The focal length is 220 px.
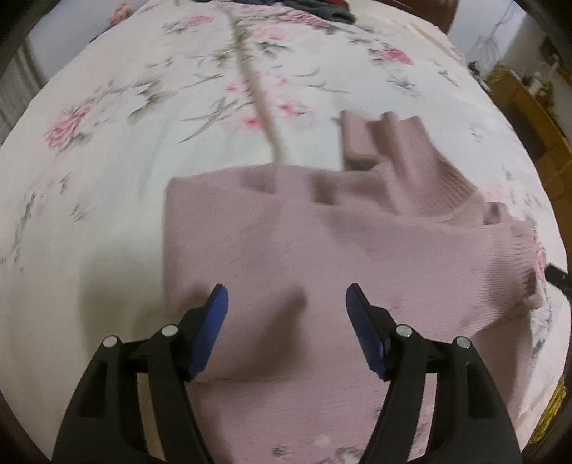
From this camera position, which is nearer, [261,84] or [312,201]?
[312,201]

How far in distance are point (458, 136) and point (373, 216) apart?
258mm

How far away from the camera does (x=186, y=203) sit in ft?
0.488

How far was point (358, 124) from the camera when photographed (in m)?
0.219

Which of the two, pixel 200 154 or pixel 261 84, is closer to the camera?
pixel 200 154

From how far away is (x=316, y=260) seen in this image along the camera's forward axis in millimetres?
148

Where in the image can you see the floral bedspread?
[107,107]

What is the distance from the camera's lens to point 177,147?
0.174 meters

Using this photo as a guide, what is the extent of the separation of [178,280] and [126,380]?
0.279 feet

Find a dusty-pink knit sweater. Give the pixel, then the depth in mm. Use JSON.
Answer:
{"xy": [286, 246], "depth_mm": 148}

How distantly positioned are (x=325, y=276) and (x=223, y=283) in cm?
6.8

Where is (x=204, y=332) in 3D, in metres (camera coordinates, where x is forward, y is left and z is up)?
(0.079, 0.034, -0.040)

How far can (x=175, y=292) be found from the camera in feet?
0.418

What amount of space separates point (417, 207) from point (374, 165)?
5.9cm

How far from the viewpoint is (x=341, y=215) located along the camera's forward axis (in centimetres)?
16.0

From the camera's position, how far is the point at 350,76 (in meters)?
0.268

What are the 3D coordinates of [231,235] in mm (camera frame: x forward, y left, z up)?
(145, 38, 0)

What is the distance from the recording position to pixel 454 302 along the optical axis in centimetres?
14.6

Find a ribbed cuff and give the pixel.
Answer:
[518, 261]
